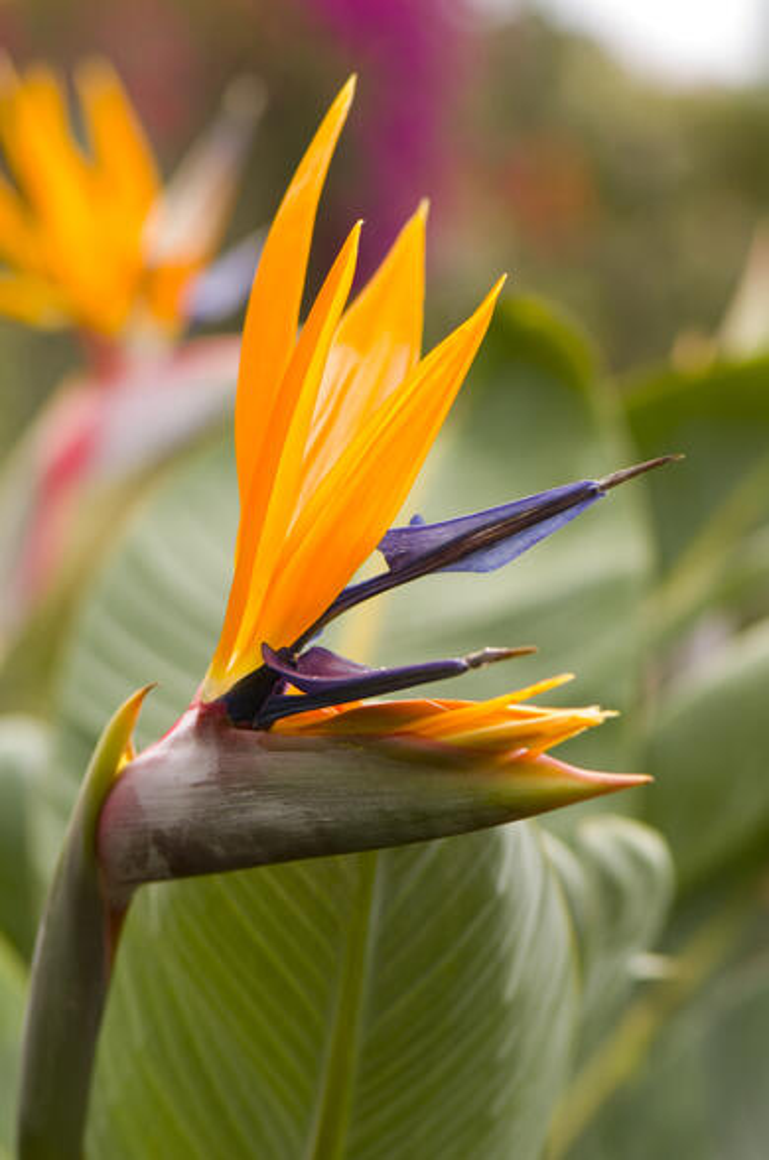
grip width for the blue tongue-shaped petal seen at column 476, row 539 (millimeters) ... 16
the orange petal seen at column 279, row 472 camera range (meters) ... 0.516
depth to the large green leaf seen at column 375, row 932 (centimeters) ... 58.8
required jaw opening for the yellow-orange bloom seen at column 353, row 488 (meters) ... 0.102
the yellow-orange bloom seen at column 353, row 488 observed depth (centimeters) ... 51.4
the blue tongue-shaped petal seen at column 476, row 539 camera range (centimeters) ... 50.9
